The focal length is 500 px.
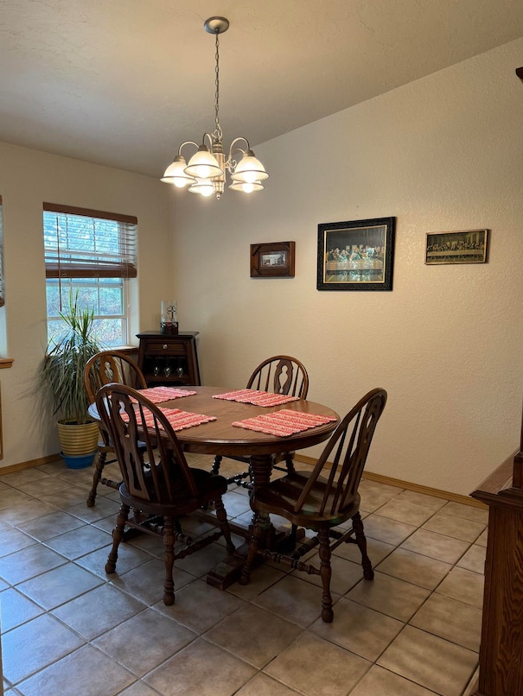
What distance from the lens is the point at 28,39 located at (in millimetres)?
2431

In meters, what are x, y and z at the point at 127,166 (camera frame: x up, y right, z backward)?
(1.58, -1.17, -4.31)

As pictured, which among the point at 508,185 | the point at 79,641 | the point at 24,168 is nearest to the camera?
the point at 79,641

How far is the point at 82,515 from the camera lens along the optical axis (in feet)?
10.1

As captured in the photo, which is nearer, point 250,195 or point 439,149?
point 439,149

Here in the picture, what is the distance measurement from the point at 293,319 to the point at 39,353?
2.03 m

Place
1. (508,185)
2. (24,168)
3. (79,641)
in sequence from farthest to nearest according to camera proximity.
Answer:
(24,168) → (508,185) → (79,641)

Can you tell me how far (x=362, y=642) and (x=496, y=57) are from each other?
3.25m

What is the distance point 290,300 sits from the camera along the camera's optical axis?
4.08 metres

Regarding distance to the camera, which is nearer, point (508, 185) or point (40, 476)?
point (508, 185)

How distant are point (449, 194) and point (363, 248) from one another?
679mm

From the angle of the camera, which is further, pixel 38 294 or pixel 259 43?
pixel 38 294

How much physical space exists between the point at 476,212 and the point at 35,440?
3.60 meters

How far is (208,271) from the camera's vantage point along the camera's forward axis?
15.1ft

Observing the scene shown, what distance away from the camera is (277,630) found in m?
2.03

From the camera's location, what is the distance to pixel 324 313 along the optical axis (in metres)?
3.90

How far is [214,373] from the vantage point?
184 inches

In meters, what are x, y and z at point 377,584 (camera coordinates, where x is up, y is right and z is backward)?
(-1.14, 0.56, -2.39)

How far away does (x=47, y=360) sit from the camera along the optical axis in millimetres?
3907

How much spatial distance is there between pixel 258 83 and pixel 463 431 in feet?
8.58

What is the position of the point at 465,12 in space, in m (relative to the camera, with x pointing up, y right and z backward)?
(1.72, 1.05, -2.56)

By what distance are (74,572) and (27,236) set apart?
2.49 m

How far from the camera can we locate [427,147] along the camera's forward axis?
10.8 ft
